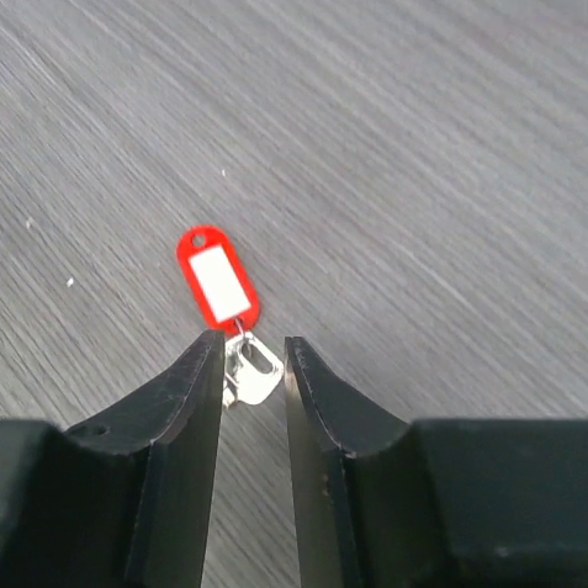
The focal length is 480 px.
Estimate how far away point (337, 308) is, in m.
0.188
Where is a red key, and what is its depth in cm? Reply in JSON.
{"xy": [221, 286], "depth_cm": 19.1}
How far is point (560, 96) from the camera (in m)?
0.216
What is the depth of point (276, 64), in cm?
22.7
